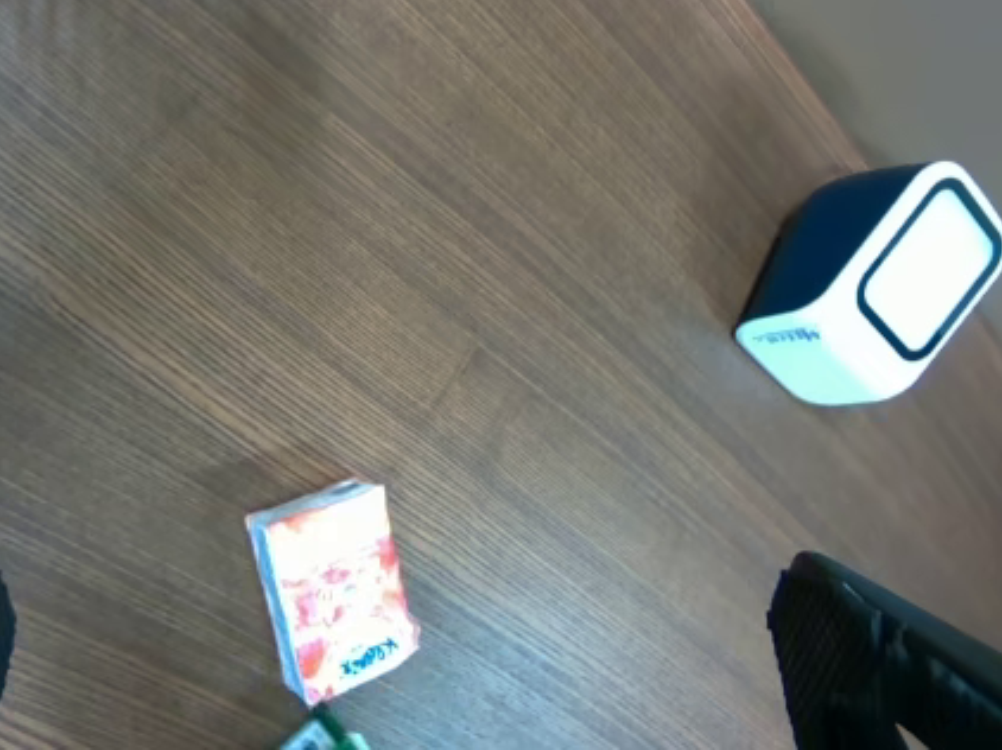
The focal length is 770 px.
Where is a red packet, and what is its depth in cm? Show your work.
Location: (324, 544)
Endpoints: (312, 497), (358, 684)
Size in the image = √((358 - 312)² + (684 - 497)²) = 193 px
Physical size ≈ 7.5 cm
Depth = focal length × physical size / size in the image = 770 × 7.5 / 193 = 29.9 cm
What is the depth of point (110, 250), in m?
0.29
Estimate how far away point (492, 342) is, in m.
0.37
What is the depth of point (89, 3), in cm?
29.0
